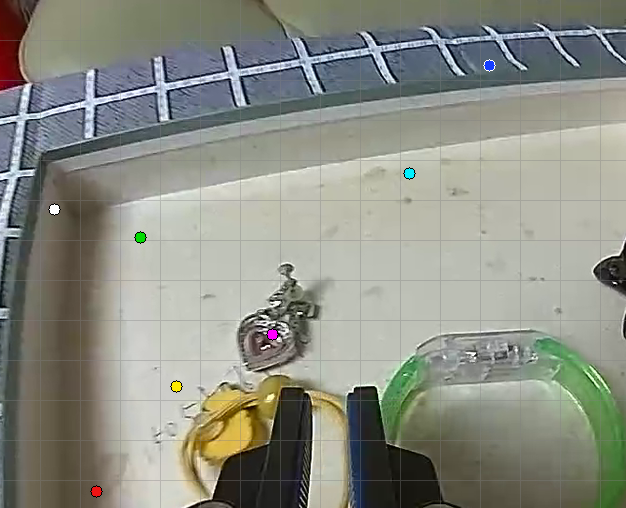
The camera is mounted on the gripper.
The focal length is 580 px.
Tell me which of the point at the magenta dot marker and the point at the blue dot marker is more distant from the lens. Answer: The point at the blue dot marker.
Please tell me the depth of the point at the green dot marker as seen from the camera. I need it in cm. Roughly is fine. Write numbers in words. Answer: Twenty-two centimetres.
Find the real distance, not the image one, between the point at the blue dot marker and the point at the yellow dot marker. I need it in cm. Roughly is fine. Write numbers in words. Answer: Twenty-four centimetres.
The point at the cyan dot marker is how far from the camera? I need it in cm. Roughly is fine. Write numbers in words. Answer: Twenty-four centimetres.
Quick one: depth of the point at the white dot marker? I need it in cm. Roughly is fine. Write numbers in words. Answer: Twenty-one centimetres.
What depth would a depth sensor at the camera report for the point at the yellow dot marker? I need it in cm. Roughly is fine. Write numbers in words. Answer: Eighteen centimetres.
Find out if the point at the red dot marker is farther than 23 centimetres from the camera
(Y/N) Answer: N.
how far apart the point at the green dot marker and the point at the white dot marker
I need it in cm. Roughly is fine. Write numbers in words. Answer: Four centimetres.
